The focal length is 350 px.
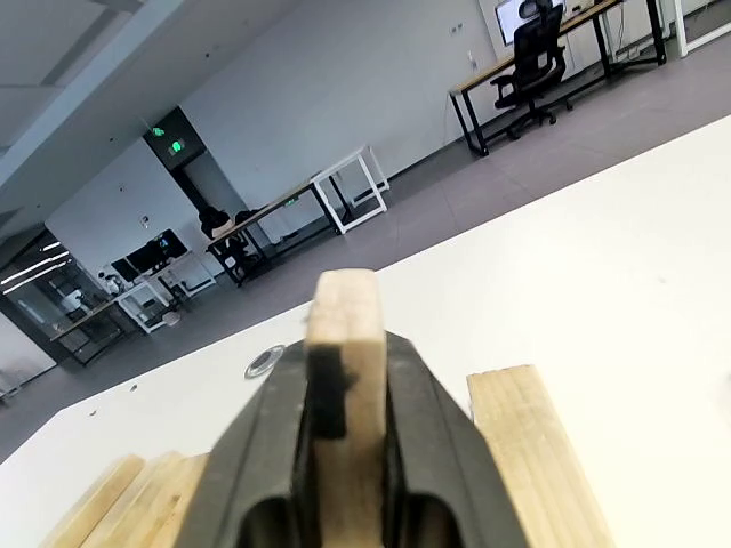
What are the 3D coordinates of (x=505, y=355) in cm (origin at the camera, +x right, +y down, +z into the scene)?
(9.8, 4.0, 23.9)

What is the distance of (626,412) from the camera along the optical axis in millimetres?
169

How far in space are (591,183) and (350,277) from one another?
1.287 feet

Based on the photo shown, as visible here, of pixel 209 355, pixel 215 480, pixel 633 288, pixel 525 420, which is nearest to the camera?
pixel 215 480

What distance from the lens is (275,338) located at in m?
0.447

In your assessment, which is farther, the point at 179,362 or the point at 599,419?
the point at 179,362

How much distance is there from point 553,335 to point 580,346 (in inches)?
0.79

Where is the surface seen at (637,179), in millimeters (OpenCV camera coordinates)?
(261, -113, 329)

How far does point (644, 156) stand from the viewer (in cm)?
35.7

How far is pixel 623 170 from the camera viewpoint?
35.6 centimetres

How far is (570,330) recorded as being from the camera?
0.227m

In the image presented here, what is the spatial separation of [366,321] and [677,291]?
0.782ft

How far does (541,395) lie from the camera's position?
0.554 feet

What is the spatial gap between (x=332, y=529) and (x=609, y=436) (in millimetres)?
155

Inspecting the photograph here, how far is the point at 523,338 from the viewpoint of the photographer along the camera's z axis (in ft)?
0.795

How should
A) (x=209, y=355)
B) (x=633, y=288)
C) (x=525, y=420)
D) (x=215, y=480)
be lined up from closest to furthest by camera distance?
1. (x=215, y=480)
2. (x=525, y=420)
3. (x=633, y=288)
4. (x=209, y=355)

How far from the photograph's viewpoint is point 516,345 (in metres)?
0.241

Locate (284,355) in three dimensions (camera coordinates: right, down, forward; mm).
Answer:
(-18, 13, 80)

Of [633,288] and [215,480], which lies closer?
[215,480]

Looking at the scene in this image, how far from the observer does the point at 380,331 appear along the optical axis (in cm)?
6.4

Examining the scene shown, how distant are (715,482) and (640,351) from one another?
0.076 metres

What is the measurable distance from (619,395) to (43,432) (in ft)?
3.068
